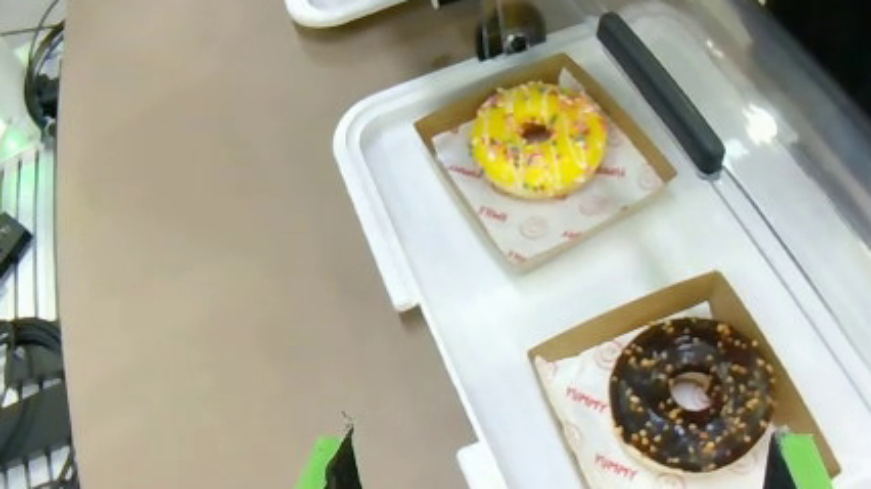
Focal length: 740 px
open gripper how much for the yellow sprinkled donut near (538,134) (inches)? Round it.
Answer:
roughly 4 in
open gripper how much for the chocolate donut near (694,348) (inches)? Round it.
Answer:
roughly 4 in
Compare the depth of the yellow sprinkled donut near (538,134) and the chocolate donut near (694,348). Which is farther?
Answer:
the yellow sprinkled donut
